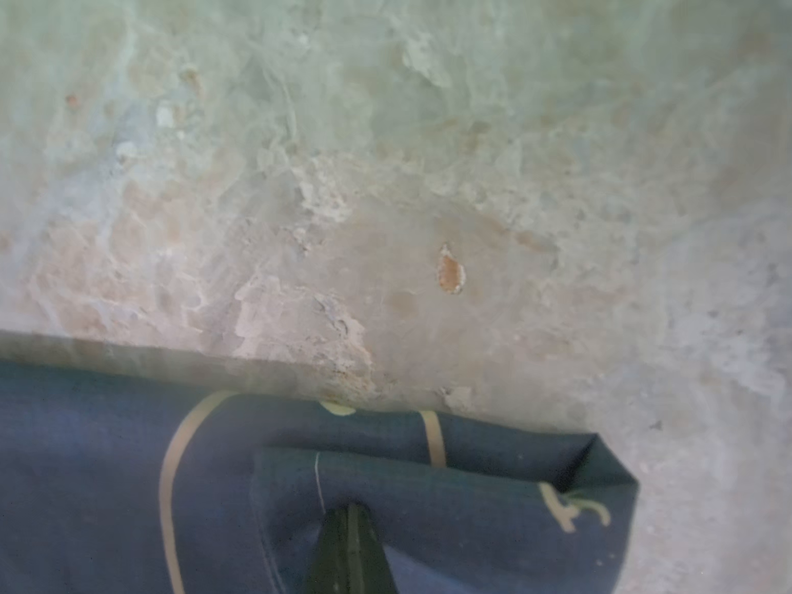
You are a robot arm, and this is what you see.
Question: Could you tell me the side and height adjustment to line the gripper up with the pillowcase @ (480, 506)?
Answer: Right by 31 millimeters; up by 14 millimeters

